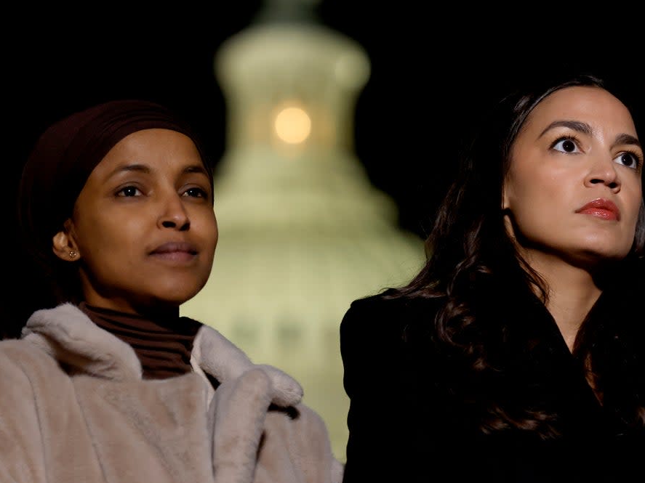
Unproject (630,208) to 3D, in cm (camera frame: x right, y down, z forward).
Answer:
(72, -8, 321)

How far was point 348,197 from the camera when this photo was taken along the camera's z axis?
24949 mm

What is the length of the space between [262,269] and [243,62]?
169 inches

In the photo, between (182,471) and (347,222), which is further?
(347,222)

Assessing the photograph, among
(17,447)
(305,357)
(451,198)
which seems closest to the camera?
(17,447)

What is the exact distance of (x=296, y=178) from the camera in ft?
79.3

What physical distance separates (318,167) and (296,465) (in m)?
20.7

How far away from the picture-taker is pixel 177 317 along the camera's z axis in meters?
3.38

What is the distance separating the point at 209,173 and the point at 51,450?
851 millimetres

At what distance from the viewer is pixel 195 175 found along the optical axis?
3.32 metres

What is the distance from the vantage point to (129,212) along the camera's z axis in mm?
3190

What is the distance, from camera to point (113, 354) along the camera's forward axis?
3109 millimetres

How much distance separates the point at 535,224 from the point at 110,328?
1032 millimetres

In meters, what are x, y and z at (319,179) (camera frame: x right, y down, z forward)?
(-0.05, -1.11, 24.22)

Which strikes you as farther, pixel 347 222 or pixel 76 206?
pixel 347 222

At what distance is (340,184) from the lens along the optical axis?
2468cm

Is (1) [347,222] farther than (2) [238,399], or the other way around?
(1) [347,222]

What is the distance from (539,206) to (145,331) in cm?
98

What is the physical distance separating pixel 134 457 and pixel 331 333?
20004 mm

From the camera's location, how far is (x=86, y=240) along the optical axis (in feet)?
10.6

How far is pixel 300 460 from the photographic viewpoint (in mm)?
3320

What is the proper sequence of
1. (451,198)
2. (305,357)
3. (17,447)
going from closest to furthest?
(17,447)
(451,198)
(305,357)

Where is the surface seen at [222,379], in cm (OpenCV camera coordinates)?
(-24, 33, 329)
